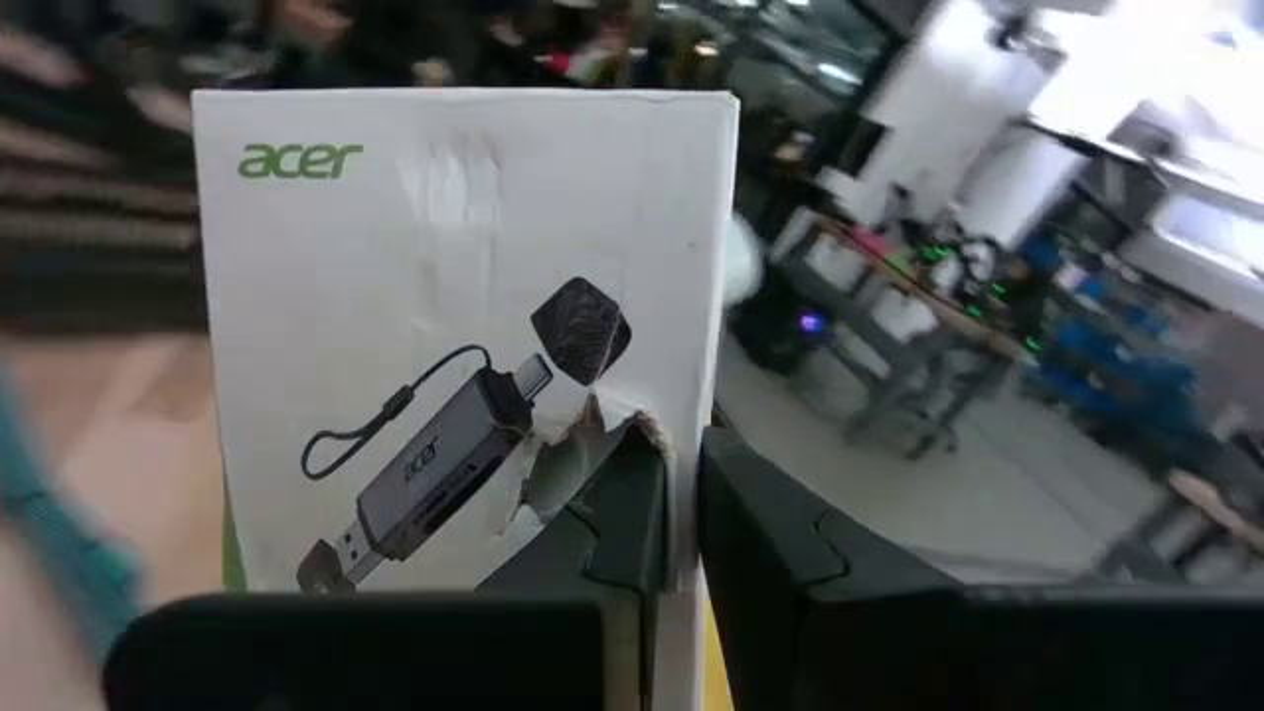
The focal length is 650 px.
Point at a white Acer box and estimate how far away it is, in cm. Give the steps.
Pixel: (463, 234)
Edge pixels: (217, 389), (709, 400)
Size in the image = √((709 − 217)² + (400 − 389)²) = 492 px
True size ≈ 7.8 cm
Distance = focal length × true size ÷ size in the image = 650 × 7.8 ÷ 492 = 10.3 cm
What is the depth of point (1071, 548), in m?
3.49
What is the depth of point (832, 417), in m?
3.41
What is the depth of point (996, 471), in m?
4.01
